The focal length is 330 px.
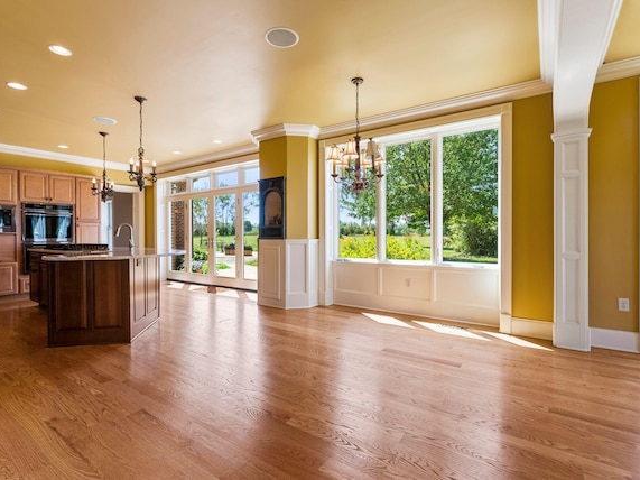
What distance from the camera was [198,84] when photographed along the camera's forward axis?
3.79m

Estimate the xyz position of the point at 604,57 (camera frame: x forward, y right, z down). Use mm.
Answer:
(3251, 2765, -1769)

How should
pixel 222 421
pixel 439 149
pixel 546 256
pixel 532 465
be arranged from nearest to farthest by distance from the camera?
pixel 532 465, pixel 222 421, pixel 546 256, pixel 439 149

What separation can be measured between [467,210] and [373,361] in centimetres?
261

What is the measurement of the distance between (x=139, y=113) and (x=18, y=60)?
1512 mm

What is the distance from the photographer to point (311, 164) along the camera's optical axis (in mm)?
5539

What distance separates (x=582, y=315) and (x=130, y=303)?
4.78 meters

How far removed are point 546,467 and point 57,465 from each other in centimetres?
248

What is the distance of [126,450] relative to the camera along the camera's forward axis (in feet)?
5.94

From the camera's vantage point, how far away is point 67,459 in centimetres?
174

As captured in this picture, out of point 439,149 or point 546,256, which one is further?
point 439,149

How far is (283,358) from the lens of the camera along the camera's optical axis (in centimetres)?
320

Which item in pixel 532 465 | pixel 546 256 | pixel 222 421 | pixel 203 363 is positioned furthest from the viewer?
pixel 546 256

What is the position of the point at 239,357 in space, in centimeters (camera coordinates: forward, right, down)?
(323, -78, 114)

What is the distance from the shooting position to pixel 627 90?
3.41m

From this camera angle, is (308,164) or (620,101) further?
(308,164)

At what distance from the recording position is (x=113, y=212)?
903 centimetres

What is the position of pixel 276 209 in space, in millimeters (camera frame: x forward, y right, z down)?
(5586, -735, -516)

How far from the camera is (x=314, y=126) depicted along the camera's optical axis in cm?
536

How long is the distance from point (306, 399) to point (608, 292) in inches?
132

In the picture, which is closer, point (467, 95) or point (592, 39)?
point (592, 39)

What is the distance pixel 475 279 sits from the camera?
4.46 metres

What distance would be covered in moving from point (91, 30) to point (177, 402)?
10.0ft
